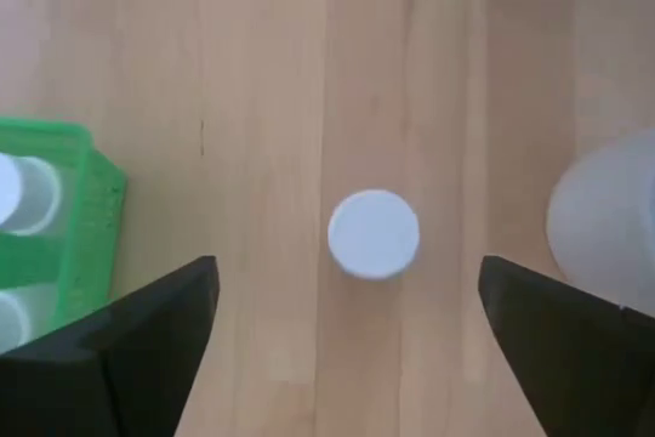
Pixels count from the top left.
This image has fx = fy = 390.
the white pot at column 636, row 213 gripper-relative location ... 11.7 cm right, 0.4 cm up and 4.7 cm forward
